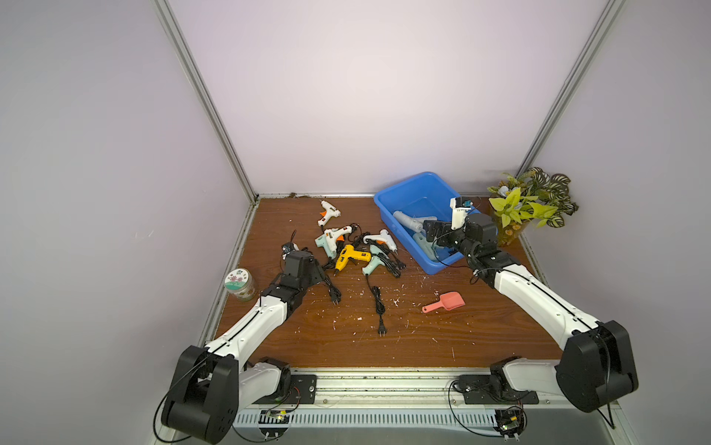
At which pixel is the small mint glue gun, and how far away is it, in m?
(376, 260), 0.995 m
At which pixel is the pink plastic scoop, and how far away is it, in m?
(453, 299), 0.912 m
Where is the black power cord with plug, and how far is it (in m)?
(380, 307), 0.897 m
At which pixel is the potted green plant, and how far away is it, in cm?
(513, 201), 87.2 cm
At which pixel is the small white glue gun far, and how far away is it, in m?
(330, 211), 1.173 m
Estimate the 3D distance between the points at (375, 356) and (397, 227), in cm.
42.8
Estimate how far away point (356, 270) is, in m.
0.993
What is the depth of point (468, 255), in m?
0.672
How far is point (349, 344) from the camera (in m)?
0.835
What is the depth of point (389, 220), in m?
0.998
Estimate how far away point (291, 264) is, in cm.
67.3
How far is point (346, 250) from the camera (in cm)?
102.3
